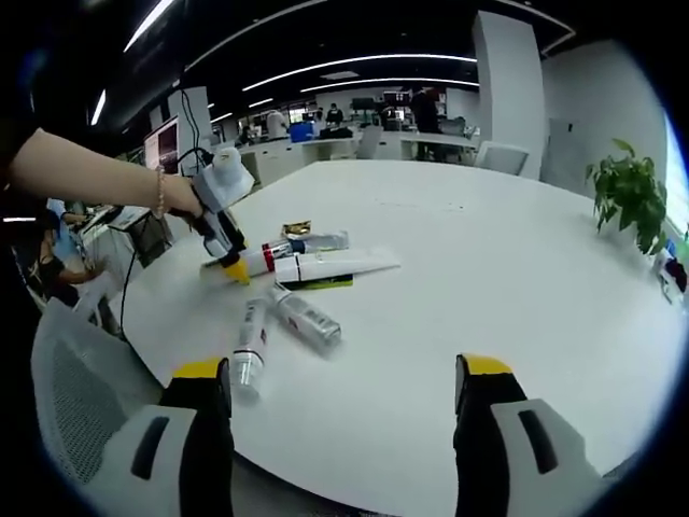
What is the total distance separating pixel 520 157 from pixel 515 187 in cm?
52.2

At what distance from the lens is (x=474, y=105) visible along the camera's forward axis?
13.886 ft

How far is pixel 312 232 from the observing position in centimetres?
48.0

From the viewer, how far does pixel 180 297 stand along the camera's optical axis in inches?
13.16

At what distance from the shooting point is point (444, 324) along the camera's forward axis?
0.247 metres

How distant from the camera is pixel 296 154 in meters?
2.549

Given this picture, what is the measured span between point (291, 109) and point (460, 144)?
4874mm

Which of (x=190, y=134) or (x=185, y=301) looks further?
(x=190, y=134)

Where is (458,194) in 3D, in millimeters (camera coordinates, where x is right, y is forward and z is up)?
(349, 602, 194)

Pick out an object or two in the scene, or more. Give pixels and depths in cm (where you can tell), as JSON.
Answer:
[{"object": "round white table", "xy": [517, 280], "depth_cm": 28.4}, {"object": "potted plant", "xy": [633, 199]}, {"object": "grey mesh chair", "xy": [75, 388]}]

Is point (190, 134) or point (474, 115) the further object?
point (474, 115)

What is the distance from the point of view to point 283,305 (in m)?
0.265

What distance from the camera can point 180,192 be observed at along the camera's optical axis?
235 millimetres

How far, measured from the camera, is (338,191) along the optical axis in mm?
698

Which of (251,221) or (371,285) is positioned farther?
(251,221)

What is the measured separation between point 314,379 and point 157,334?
0.895 ft

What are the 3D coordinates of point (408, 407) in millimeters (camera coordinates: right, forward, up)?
(62, 172, -138)

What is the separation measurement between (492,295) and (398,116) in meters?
5.191
